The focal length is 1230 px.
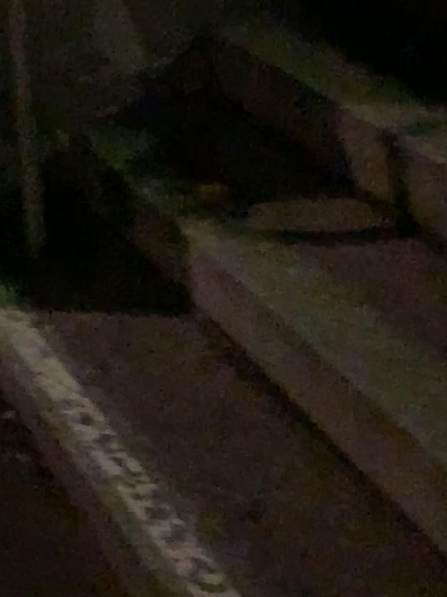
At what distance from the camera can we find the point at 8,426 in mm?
2033

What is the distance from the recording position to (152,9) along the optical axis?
2.38 m

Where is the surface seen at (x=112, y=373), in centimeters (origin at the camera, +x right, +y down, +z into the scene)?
(-18, 12, 199)

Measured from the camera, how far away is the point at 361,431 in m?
1.74

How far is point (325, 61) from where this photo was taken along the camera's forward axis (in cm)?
223

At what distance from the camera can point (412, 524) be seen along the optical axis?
167cm

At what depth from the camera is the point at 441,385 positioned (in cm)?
170

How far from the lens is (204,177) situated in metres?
2.26

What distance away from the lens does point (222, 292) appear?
78.3 inches

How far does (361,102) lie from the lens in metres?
2.12
